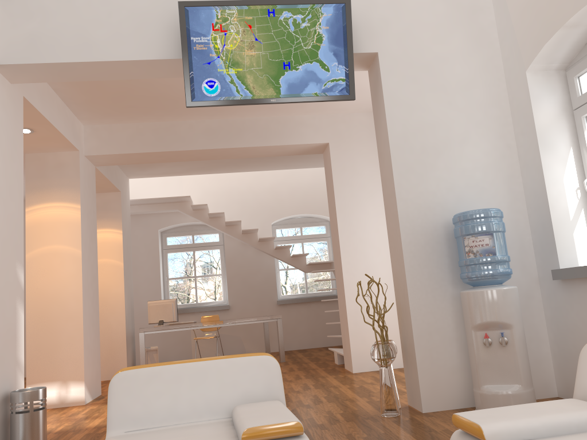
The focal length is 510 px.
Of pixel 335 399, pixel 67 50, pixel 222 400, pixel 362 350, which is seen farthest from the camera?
pixel 362 350

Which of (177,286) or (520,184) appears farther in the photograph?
(177,286)

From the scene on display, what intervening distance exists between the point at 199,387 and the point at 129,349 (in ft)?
20.0

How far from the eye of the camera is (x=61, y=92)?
18.1 feet

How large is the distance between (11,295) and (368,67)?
143 inches

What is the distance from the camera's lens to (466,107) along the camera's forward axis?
4394 millimetres

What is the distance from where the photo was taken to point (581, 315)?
370 cm

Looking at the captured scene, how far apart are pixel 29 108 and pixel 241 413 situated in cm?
393

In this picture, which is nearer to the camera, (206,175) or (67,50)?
(67,50)

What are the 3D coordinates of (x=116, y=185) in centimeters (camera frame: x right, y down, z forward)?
(-282, -54, 809)

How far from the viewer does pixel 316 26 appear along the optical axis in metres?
4.14

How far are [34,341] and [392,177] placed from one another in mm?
4454

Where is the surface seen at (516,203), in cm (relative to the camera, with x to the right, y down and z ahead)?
(188, -14, 429)

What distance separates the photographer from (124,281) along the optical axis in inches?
322

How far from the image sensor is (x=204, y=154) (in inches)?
269

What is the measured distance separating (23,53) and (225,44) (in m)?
1.62

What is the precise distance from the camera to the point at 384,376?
3.95m

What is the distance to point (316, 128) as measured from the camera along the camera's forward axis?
6813 millimetres

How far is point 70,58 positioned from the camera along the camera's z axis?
4.10m

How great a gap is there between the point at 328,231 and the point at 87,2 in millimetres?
7494

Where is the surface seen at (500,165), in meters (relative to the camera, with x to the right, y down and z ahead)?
(1.77, -0.47, 4.33)

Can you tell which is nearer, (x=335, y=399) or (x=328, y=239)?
(x=335, y=399)

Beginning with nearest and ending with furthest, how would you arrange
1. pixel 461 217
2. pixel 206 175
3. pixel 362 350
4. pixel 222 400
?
pixel 222 400 < pixel 461 217 < pixel 362 350 < pixel 206 175
